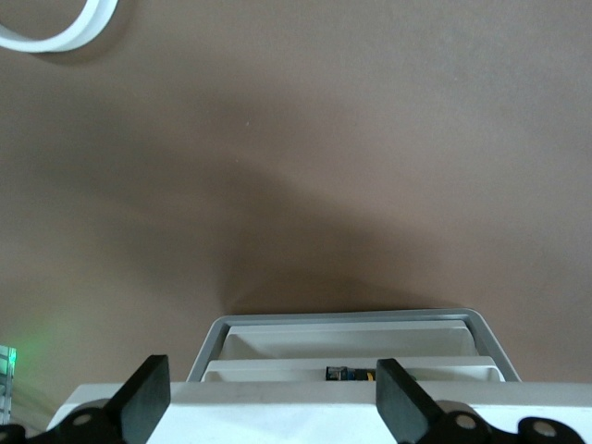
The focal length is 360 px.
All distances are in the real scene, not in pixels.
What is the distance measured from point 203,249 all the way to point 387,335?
0.206 metres

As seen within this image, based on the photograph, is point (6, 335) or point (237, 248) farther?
point (6, 335)

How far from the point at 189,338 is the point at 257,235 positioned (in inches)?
6.62

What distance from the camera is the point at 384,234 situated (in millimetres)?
345

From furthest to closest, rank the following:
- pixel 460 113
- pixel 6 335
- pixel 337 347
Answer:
pixel 6 335
pixel 337 347
pixel 460 113

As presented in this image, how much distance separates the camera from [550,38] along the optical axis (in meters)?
0.264

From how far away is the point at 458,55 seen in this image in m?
0.275

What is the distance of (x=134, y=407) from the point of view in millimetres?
119

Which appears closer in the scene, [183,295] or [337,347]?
[337,347]

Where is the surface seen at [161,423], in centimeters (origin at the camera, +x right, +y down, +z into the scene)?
(-7.0, 10.1, 18.1)

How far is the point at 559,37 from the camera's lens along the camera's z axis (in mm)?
263

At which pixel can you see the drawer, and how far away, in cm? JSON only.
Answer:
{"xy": [351, 338], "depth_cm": 36.2}

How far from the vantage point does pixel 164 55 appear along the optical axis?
0.969 ft

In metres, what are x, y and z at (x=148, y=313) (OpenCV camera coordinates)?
(-0.176, 0.102, 0.417)

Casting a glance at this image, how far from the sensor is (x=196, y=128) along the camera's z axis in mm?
319

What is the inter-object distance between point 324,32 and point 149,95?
158mm

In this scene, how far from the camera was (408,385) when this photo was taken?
120 millimetres

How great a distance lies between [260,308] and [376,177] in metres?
0.191
